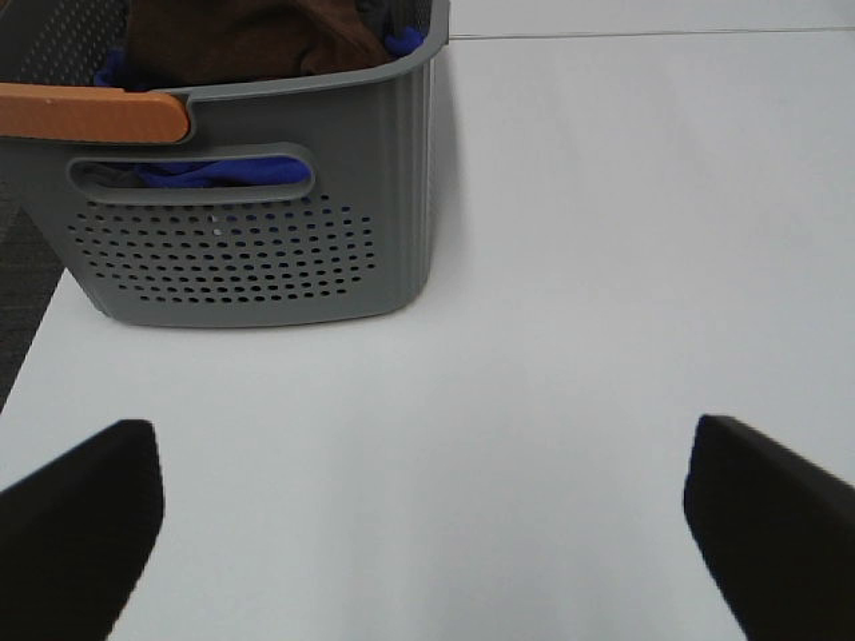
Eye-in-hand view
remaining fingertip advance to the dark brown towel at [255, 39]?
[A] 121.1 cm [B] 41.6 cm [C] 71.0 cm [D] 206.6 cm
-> [B] 41.6 cm
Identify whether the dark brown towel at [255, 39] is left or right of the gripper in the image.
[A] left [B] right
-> [A] left
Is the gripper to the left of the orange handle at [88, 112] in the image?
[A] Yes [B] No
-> [B] No
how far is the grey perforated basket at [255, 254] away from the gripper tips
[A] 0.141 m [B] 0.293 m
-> [B] 0.293 m
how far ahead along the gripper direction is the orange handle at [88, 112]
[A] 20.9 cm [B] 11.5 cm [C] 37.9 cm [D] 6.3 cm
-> [A] 20.9 cm
